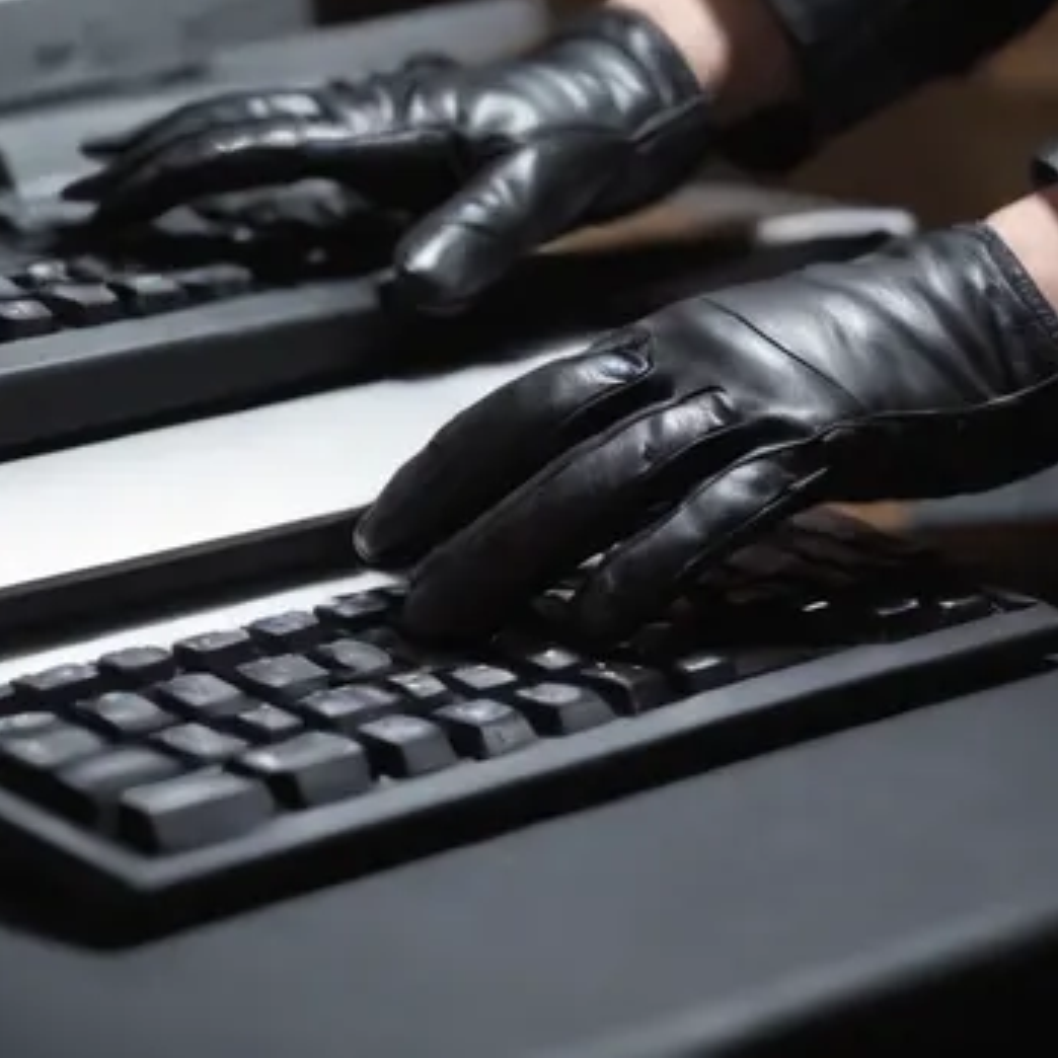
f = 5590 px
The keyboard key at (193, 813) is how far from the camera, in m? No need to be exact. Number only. 1.22
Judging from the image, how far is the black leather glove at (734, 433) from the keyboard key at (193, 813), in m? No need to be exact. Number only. 0.19
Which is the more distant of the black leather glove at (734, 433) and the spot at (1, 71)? spot at (1, 71)
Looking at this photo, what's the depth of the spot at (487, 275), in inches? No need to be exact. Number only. 61
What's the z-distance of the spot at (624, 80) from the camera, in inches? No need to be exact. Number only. 64
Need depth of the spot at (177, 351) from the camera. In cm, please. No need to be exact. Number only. 151
